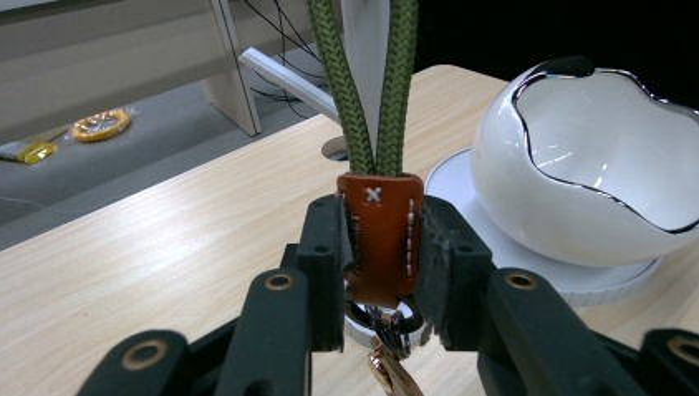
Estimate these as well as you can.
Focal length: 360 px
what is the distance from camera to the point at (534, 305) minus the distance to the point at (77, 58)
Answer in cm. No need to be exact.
-118
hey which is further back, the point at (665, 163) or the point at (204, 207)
point at (204, 207)
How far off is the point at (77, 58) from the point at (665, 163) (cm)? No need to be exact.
160
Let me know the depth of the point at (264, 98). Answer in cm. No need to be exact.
212
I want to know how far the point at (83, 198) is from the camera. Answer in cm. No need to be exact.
154
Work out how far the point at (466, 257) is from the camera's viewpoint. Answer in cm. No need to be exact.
7
